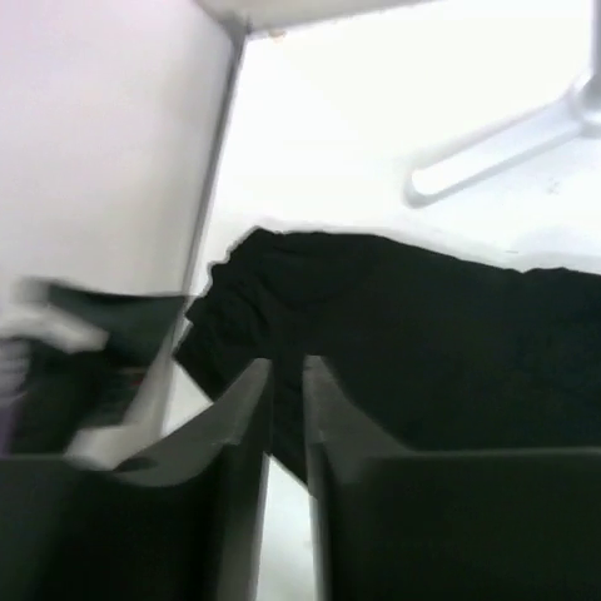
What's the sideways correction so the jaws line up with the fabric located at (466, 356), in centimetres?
right by 15.4 cm
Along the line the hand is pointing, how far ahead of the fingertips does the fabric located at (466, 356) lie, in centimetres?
roughly 17.4 cm
